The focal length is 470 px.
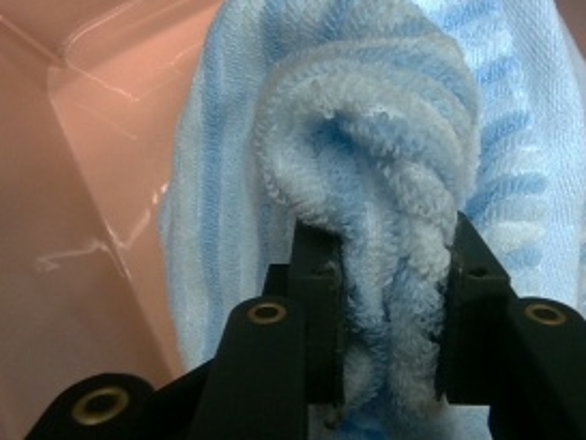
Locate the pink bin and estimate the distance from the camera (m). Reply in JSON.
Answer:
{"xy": [11, 168], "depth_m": 0.158}

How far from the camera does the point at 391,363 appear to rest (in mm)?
83

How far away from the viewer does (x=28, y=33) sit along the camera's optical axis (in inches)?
7.44

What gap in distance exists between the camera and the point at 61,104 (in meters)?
0.203

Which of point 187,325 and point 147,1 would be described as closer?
point 187,325

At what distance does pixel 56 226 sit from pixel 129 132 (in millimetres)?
52

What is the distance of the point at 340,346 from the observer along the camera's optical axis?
79 mm

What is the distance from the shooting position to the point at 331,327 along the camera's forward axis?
0.254 ft

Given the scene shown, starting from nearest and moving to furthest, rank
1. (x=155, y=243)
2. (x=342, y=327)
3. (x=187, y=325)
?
(x=342, y=327) → (x=187, y=325) → (x=155, y=243)

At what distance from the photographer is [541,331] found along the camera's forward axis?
0.211 ft

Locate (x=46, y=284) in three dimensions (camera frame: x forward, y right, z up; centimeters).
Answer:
(14.5, -7.2, -1.9)

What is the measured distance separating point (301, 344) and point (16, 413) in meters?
0.084

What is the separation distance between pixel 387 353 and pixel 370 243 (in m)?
0.020

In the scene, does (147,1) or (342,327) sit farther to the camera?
(147,1)

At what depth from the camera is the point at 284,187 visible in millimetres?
89

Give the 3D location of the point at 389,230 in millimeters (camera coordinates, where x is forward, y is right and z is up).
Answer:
(83, 18, -2)

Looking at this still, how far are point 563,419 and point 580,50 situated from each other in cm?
13.9

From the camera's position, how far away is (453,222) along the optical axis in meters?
0.084
